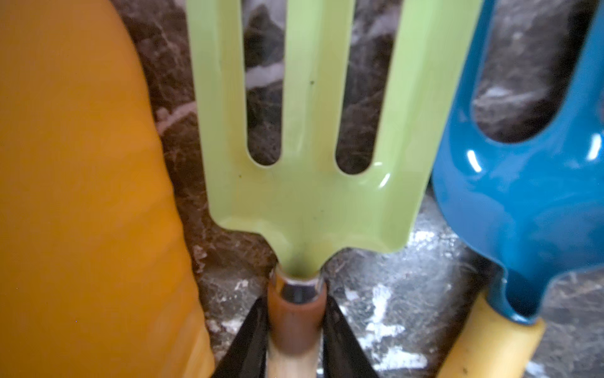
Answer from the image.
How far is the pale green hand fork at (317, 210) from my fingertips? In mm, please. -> 47
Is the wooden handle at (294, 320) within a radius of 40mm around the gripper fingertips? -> Yes
